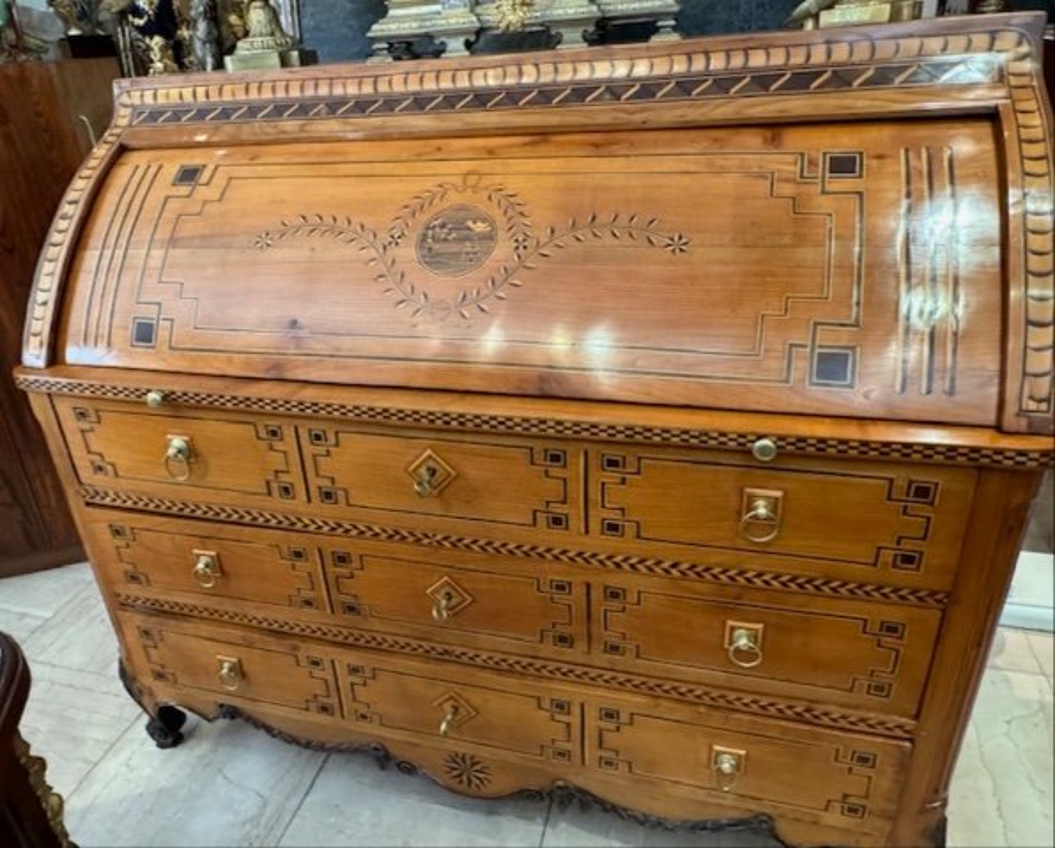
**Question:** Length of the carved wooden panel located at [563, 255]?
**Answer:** about 111 cm

